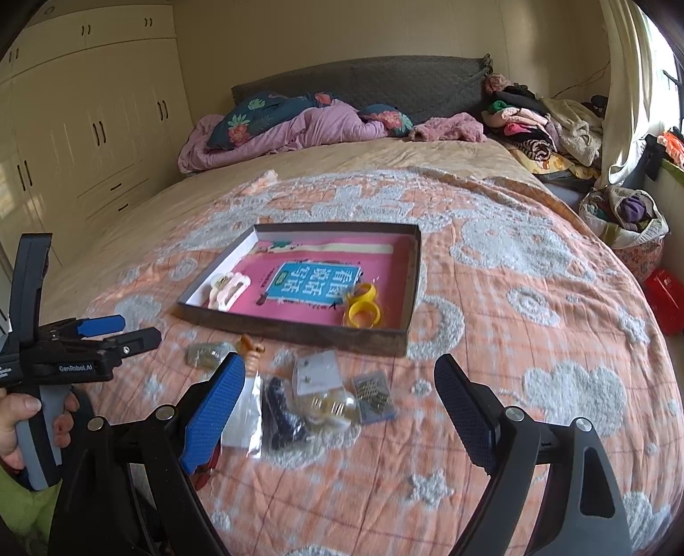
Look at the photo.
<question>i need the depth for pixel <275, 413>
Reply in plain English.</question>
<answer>21.3 centimetres, roughly.</answer>
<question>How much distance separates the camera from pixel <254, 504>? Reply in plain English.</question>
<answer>I'd say 16.1 centimetres.</answer>
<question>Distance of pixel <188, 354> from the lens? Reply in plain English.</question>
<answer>It's roughly 28.7 centimetres from the lens.</answer>
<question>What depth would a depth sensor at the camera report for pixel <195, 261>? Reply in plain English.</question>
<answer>It's about 48.1 centimetres away.</answer>
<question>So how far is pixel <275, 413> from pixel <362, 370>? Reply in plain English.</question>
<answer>9.6 centimetres</answer>
